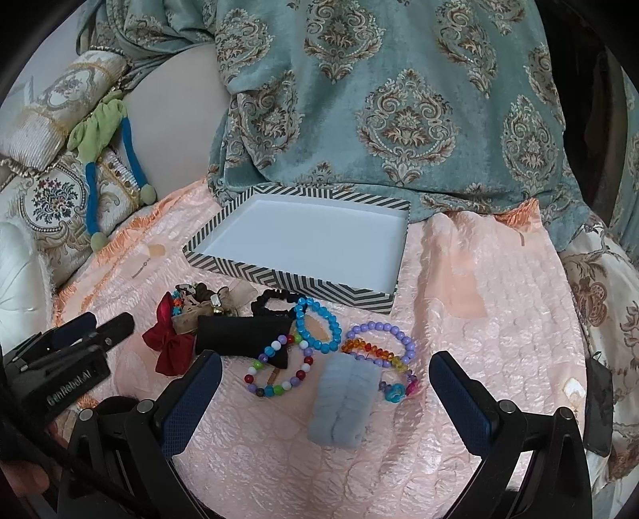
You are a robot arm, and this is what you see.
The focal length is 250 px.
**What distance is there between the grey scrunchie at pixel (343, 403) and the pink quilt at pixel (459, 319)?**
Around 7.0 inches.

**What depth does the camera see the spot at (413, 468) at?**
Looks like 6.0 inches.

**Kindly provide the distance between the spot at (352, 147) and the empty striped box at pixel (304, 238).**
Looks like 9.2 inches.

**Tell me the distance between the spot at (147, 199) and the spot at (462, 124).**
Roughly 38.0 inches.

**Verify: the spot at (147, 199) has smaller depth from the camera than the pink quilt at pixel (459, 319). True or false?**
false

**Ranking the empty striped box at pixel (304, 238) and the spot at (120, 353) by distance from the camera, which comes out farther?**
The empty striped box at pixel (304, 238) is farther.

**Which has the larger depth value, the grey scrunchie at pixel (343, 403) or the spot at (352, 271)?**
The spot at (352, 271) is the farther one.

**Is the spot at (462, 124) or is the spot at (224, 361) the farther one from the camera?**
The spot at (462, 124) sits farther back.

